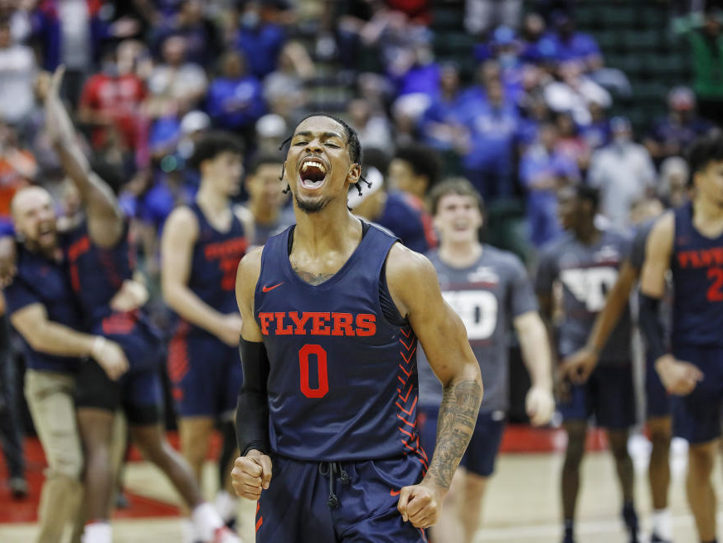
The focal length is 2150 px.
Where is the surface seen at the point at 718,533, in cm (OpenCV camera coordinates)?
(241, 176, 1452)

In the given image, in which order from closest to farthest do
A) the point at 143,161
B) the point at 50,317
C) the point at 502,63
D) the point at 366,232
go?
the point at 366,232, the point at 50,317, the point at 143,161, the point at 502,63

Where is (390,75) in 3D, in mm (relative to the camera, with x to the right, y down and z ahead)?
(409, -2794, 30811)

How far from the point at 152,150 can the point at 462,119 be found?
512cm

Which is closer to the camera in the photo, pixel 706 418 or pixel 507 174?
pixel 706 418

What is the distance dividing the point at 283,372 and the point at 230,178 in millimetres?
7066

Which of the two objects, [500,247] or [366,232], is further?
[500,247]

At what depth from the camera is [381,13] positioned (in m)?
32.2

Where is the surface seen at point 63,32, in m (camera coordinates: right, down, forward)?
(-3.83, -3.07, 27.72)

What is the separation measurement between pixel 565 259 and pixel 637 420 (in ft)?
3.92

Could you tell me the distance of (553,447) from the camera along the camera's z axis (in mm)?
21681

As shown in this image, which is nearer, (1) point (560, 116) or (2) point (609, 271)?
(2) point (609, 271)

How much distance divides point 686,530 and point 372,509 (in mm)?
8424

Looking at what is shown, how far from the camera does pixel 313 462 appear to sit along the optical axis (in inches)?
273

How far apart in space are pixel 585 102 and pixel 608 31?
19.3 feet

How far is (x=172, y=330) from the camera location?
47.0 ft

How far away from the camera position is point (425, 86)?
2976 cm

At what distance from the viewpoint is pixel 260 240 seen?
49.6 ft

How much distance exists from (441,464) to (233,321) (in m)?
6.57

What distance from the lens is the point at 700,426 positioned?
11814 millimetres

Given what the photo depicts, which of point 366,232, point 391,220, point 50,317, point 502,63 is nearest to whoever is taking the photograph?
point 366,232

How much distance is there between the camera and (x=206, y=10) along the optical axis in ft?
100

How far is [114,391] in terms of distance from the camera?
1157 centimetres
